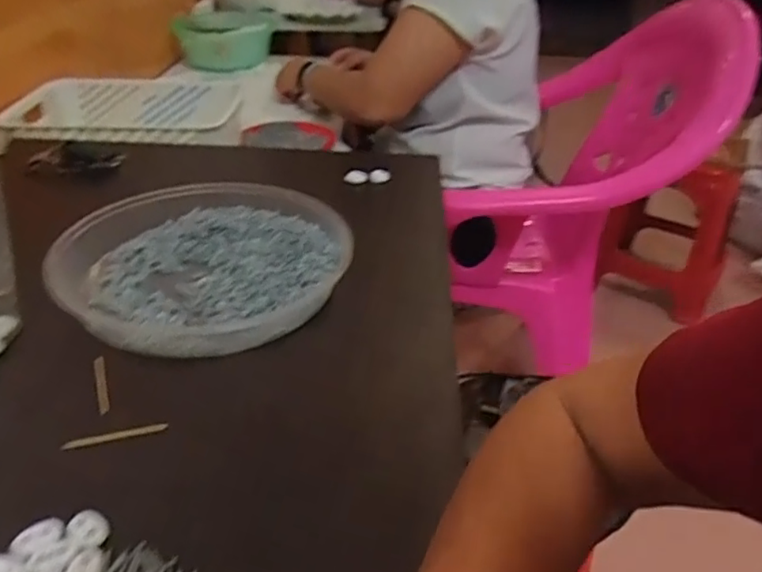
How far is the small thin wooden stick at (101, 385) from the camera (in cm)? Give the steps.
Endpoints: (98, 357), (104, 414)
True span ≈ 3.9 cm
Apparent span = √((104 - 98)² + (414 - 357)²) = 57 px
Focal length ≈ 620 px
Depth = focal length · true span / apparent span = 620 · 3.9 / 57 = 42.4 cm
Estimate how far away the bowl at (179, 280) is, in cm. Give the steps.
Endpoints: (43, 261), (350, 261)
True span ≈ 26.3 cm
Apparent span = 350 - 43 = 307 px
Depth = focal length · true span / apparent span = 620 · 26.3 / 307 = 53.1 cm
